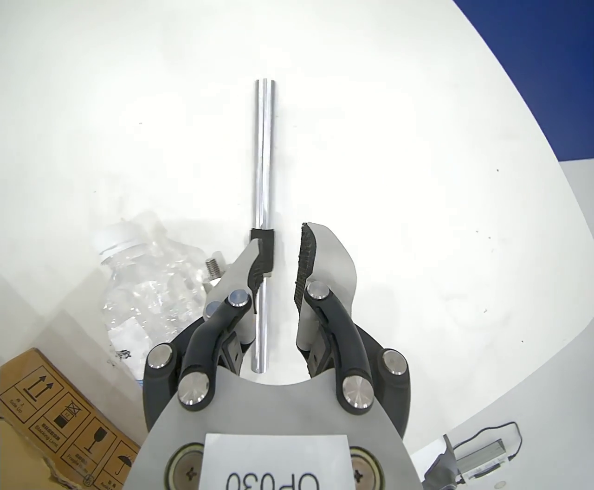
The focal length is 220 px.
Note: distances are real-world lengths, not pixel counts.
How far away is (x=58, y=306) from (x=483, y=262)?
0.38m

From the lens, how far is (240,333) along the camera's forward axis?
0.254 feet

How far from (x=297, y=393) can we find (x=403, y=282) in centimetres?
15.1

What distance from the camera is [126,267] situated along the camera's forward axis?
0.504 feet

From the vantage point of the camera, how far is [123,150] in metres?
0.17

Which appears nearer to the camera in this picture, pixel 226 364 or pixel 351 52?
pixel 226 364

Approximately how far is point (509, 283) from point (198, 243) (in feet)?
0.88

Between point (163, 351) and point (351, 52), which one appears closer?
point (163, 351)

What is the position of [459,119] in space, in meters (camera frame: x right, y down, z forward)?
(0.134, -0.089, 0.155)

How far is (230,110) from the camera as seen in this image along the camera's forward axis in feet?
0.53

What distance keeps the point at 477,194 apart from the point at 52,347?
1.346ft

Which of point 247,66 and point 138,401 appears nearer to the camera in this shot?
point 247,66

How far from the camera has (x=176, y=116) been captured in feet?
0.54

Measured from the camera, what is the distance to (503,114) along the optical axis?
0.15 m

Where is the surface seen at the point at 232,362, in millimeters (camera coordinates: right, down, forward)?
(-17, 43, 76)

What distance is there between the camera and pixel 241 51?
0.15m

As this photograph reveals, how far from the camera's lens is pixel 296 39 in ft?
0.50

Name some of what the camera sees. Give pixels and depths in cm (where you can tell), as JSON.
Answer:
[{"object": "threaded stud", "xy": [214, 268], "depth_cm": 18.2}, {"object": "crushed clear bottle", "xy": [144, 288]}, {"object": "shiny metal rod", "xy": [264, 177], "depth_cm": 16.9}]
